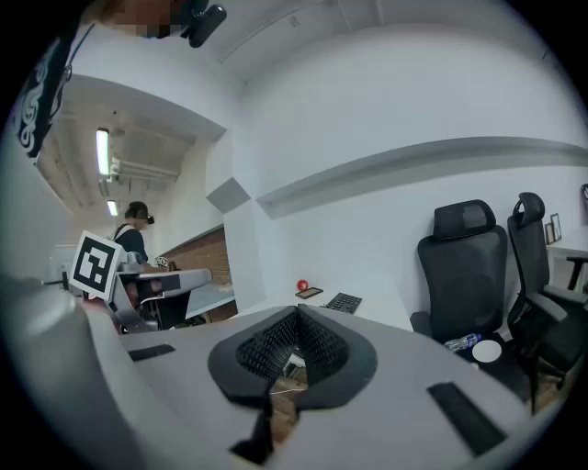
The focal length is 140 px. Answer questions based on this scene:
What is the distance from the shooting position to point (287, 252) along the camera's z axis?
1.10 m

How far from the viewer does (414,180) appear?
26.22 inches

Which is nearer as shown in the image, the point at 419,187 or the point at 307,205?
the point at 419,187

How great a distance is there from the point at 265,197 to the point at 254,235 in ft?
1.01

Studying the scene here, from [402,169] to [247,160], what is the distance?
1.14 meters

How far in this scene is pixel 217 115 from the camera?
0.91 metres

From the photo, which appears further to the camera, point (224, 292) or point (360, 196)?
point (224, 292)

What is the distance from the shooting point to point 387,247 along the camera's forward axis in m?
0.76

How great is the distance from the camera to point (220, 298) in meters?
1.23

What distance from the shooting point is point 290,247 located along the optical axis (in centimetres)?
109.0

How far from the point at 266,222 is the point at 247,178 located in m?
0.39

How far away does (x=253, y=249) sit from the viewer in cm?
103.5

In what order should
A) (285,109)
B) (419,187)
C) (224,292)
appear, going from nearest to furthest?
(419,187)
(285,109)
(224,292)

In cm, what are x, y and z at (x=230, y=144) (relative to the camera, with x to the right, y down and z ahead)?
(-52.7, -72.7, 95.1)

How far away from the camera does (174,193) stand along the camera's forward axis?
7.581 feet

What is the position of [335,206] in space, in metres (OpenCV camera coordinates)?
(0.277, -0.192, 0.918)

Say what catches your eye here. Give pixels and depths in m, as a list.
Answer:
- keyboard (344,302): 0.624 m

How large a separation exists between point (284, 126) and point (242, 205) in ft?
2.36
